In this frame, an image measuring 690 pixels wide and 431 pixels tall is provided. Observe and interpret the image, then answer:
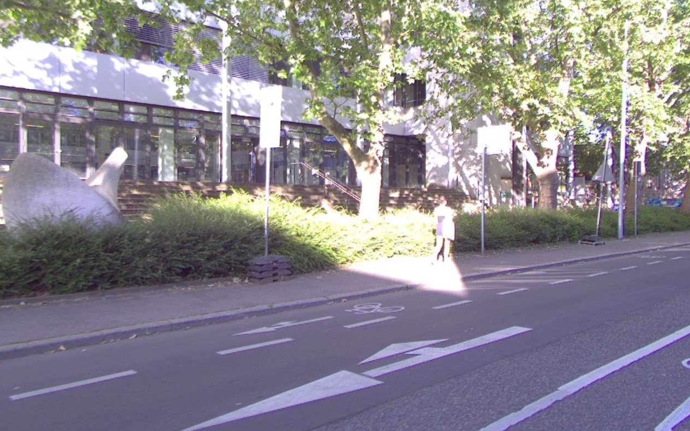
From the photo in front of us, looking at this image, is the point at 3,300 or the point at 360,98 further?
the point at 360,98

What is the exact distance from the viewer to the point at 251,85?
25.6 meters

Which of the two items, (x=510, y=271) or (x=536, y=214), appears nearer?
(x=510, y=271)

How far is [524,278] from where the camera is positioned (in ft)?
37.8

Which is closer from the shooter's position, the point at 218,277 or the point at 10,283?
the point at 10,283

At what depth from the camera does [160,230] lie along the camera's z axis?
952 cm

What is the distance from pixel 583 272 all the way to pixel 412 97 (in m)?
24.8

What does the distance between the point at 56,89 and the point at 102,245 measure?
45.7 feet

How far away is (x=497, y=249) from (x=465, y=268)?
4365 mm

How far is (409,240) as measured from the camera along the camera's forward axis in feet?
45.0

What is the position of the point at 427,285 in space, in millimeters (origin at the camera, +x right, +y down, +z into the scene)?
(1553, 1283, 10612)

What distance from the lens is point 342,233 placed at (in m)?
11.9

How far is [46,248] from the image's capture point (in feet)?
25.2

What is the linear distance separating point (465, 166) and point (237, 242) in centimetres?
2340

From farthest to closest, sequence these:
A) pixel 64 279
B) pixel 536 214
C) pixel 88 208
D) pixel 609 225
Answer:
pixel 609 225 > pixel 536 214 > pixel 88 208 > pixel 64 279

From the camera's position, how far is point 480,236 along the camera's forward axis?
635 inches

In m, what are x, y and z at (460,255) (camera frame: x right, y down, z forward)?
(3.06, 1.01, 14.94)

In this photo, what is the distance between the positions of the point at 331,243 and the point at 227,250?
8.13 ft

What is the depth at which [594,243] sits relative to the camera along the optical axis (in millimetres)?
19778

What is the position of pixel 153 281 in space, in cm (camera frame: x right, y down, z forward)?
(-320, 107, 888)

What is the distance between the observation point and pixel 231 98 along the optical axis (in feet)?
81.3

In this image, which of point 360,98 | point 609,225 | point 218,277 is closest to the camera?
point 218,277

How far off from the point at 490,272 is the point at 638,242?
11724 millimetres
